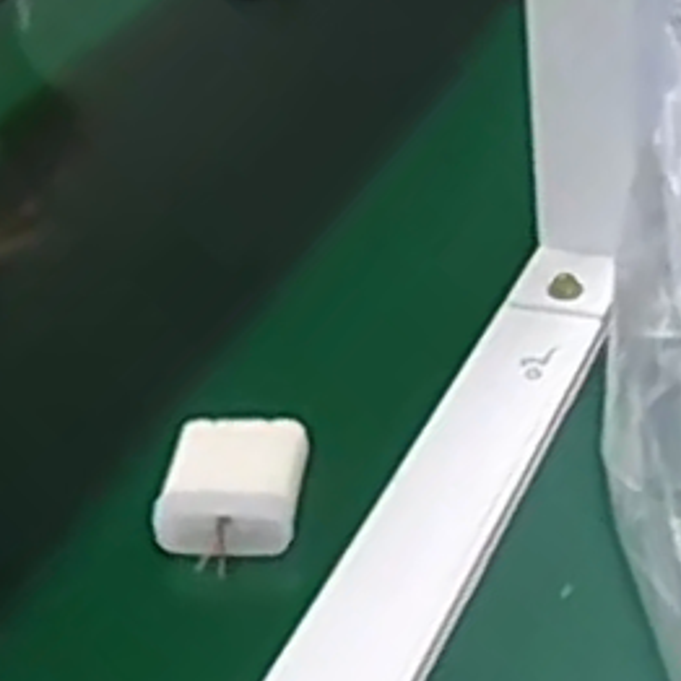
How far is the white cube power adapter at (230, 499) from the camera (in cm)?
48.1
